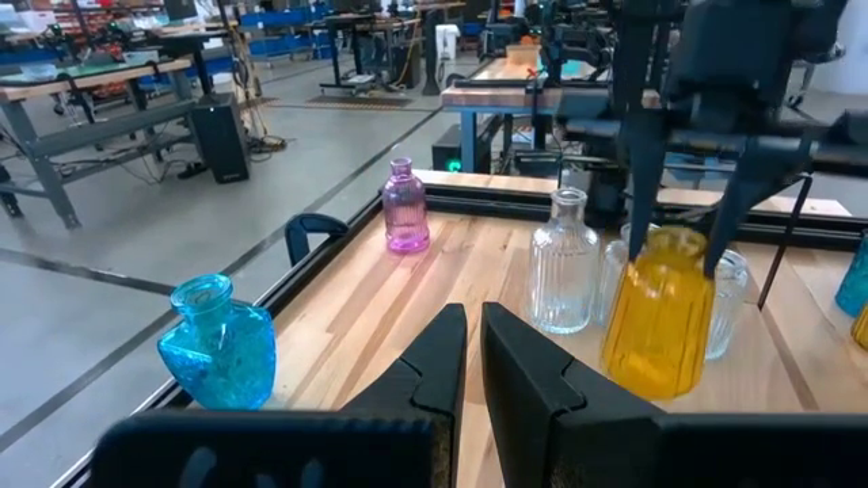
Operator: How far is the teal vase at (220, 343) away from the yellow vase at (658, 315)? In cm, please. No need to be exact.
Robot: As the crow flies, the teal vase at (220, 343) to the yellow vase at (658, 315) is 32 cm.
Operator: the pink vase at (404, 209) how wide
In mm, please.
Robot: The width of the pink vase at (404, 209) is 60 mm.
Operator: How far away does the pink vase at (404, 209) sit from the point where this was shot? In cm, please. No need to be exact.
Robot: From the lens, the pink vase at (404, 209) is about 62 cm away.
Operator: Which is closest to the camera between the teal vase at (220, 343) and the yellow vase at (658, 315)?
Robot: Of the teal vase at (220, 343) and the yellow vase at (658, 315), the shallower in depth is the yellow vase.
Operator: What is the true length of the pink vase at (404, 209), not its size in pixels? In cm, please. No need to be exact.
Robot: Along its longest axis, the pink vase at (404, 209) measures 14 cm.
